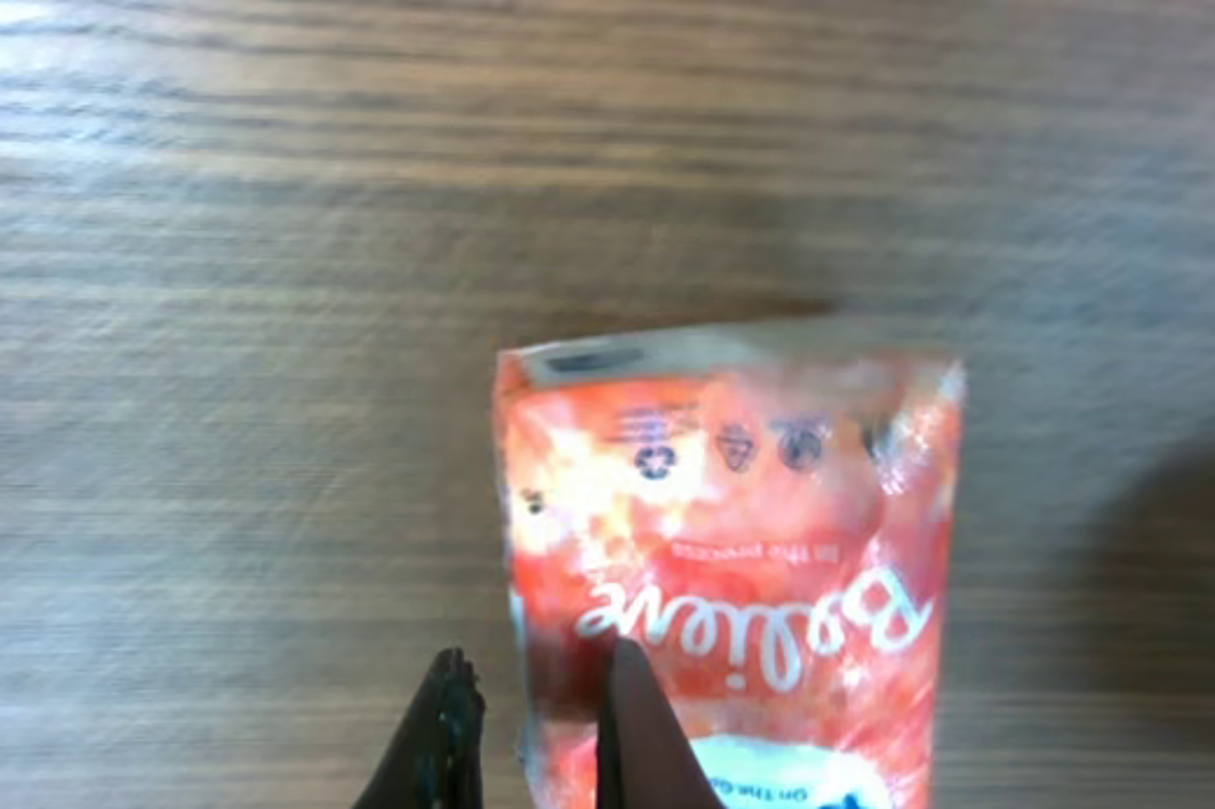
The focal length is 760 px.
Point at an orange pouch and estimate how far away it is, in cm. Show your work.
Location: (728, 455)
Edges: (511, 580), (945, 580)
Apparent size = 945 - 511 = 434 px
Physical size ≈ 5.1 cm
Distance from the camera = focal length · physical size / apparent size = 760 · 5.1 / 434 = 8.9 cm
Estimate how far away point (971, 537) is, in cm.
12.1
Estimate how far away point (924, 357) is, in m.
0.085
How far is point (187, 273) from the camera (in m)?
0.101
